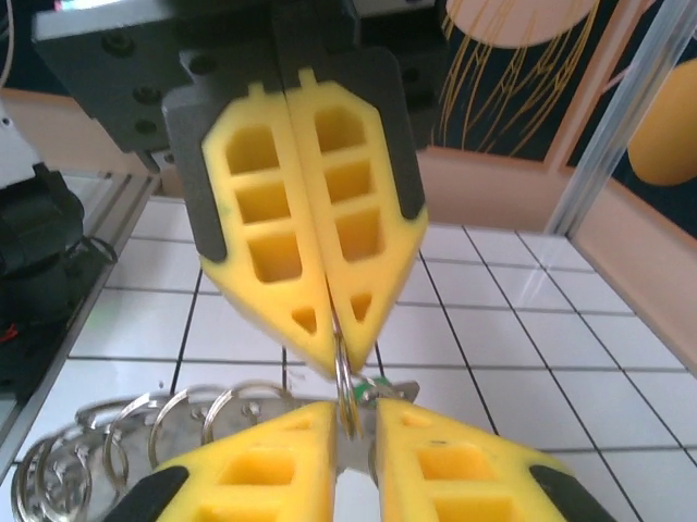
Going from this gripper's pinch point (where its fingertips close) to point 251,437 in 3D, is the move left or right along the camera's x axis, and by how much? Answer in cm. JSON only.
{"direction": "left", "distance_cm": 1.9}

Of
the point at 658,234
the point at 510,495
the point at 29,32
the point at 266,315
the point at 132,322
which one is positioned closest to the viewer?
the point at 510,495

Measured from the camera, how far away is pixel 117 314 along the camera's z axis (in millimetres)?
442

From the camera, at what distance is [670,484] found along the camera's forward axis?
0.396 m

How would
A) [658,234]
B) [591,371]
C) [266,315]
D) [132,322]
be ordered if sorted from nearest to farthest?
[266,315] → [132,322] → [591,371] → [658,234]

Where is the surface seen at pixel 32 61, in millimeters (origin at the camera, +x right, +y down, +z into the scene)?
(-418, -270, 563)

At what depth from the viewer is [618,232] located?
71.0 centimetres

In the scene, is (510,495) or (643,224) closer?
(510,495)

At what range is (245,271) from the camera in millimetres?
92

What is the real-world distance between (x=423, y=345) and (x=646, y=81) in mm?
554

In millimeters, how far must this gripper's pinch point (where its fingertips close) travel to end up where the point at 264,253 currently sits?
43

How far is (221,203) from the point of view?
9.2 cm

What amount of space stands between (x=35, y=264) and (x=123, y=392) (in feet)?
0.442

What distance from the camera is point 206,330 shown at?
0.447 metres

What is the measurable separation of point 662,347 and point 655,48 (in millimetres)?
439

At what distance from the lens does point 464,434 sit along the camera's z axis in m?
0.073

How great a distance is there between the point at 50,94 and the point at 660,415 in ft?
2.822

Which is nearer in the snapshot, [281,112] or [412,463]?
[412,463]

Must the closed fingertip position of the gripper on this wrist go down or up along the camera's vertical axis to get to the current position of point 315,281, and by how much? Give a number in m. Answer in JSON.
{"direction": "up", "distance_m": 0.031}

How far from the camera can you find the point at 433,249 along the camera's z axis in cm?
65.6

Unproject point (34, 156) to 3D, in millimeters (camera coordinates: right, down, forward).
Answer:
(-252, -88, 342)

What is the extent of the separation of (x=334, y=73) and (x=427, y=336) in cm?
43.3

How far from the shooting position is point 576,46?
0.636 metres

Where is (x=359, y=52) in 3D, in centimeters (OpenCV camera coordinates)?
(0.3, -4.8, 9.7)

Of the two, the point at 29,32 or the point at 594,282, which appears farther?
the point at 594,282

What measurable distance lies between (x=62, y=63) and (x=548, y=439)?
45.9 cm

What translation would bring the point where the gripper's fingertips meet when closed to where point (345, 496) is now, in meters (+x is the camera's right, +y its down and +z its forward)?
(-0.004, 0.147, 0.242)
